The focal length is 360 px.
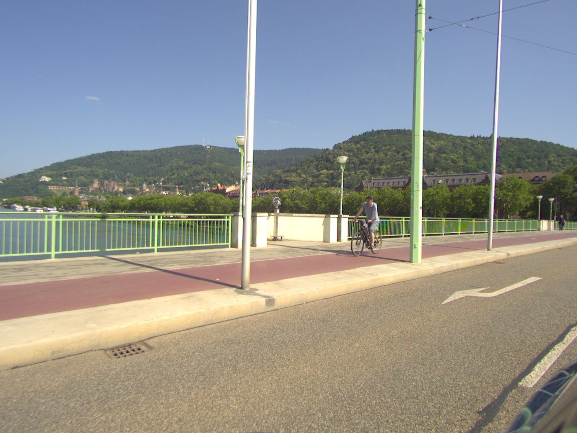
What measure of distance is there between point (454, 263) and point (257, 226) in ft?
19.5

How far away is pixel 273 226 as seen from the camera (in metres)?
14.8

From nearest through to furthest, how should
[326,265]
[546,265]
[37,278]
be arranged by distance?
[37,278] → [326,265] → [546,265]

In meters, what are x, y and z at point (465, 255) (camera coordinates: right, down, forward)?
(5.69, 1.21, 12.04)

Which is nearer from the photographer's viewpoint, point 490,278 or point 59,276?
point 59,276

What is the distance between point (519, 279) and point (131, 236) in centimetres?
969

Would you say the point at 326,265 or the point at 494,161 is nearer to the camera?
the point at 326,265

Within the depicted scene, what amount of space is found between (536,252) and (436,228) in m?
6.41

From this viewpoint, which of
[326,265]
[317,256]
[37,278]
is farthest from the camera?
[317,256]

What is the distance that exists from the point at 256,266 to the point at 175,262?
1878 millimetres

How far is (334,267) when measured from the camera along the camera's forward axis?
851cm

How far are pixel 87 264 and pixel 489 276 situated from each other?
9595 mm

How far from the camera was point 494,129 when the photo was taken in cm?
1431

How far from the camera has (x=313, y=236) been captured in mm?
14750

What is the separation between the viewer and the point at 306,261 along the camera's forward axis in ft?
30.1

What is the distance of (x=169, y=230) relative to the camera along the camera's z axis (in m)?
9.86

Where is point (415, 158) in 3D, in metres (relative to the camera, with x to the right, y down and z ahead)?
(3.48, -1.55, 10.16)

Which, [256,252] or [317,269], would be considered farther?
[256,252]

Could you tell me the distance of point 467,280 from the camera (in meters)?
8.64

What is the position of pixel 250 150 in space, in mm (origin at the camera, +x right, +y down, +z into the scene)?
(-637, -1073, 5972)

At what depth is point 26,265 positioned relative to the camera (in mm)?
7027

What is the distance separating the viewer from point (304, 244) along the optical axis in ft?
43.2

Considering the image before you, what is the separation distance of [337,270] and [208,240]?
4.45 metres
